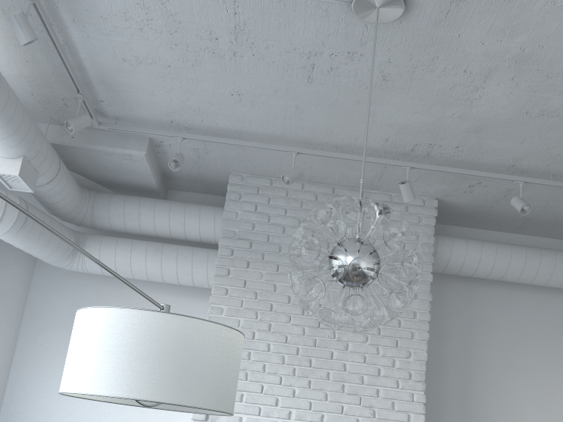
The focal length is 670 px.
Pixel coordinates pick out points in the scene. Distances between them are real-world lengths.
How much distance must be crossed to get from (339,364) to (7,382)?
2644 mm

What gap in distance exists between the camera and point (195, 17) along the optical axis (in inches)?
136

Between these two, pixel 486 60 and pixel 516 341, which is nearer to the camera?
pixel 486 60

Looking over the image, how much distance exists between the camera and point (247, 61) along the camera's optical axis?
3.80 meters

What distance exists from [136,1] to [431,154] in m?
2.23

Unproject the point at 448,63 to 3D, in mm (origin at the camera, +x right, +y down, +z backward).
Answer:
(883, -778, -3556)

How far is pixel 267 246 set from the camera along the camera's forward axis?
5137mm

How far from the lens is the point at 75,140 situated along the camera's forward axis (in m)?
4.89

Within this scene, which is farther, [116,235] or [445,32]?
[116,235]

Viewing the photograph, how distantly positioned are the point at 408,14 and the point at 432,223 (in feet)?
7.67

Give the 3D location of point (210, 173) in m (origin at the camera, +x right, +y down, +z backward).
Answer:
(-0.57, -0.30, -5.44)

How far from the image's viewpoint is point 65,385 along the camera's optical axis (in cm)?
156

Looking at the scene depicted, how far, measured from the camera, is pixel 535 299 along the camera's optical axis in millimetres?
5676

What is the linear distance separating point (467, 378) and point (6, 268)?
12.6 feet

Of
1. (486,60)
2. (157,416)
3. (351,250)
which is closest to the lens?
(351,250)

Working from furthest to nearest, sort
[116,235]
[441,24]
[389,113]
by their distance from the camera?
1. [116,235]
2. [389,113]
3. [441,24]

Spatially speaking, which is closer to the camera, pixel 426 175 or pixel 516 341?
pixel 426 175

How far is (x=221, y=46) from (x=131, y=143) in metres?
1.48

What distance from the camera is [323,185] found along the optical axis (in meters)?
5.34

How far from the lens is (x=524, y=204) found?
4.51 meters

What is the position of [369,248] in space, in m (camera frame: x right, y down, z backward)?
(0.35, 0.15, -2.68)

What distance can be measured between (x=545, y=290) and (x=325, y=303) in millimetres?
3502

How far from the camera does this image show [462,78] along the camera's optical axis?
12.1ft
